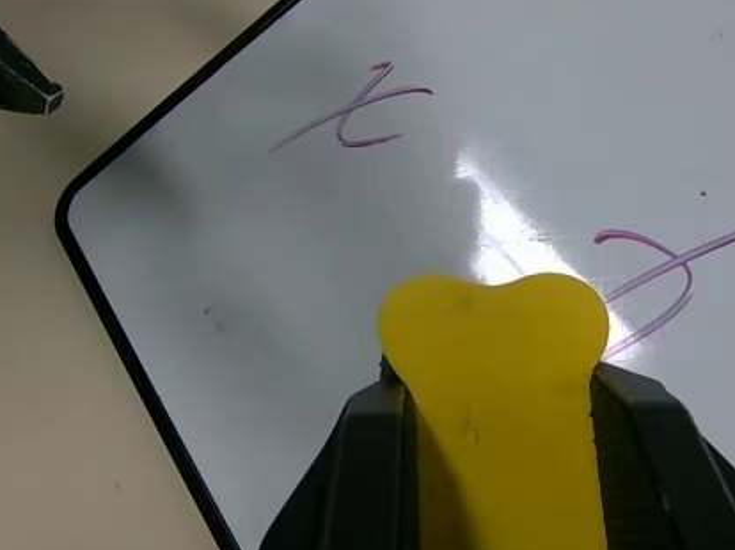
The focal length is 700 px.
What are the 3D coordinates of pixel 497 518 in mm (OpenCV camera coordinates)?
(16, 31, 85)

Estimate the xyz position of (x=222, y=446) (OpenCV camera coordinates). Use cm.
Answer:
(-3.6, 4.3, 17.4)

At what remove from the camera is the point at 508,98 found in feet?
0.593

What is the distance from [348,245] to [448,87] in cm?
5.0

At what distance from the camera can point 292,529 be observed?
6.9 centimetres

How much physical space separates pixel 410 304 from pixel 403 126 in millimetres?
97

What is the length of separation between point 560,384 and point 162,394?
121mm

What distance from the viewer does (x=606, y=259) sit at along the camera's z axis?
6.22 inches

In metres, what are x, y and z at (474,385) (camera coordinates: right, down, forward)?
(0.015, 0.015, 0.095)

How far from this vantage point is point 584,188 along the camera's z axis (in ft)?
0.544

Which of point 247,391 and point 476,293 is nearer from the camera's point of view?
point 476,293

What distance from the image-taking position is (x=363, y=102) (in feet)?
0.639

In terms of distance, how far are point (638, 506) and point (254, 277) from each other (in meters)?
0.133

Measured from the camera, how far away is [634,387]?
0.285 feet

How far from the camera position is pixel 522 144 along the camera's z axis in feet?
0.575

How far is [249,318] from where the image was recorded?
0.185m

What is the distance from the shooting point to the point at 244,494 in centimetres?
16.8

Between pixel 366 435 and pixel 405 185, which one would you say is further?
pixel 405 185

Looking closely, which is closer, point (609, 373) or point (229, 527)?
point (609, 373)

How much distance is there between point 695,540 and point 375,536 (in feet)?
0.097

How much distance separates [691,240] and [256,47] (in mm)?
133
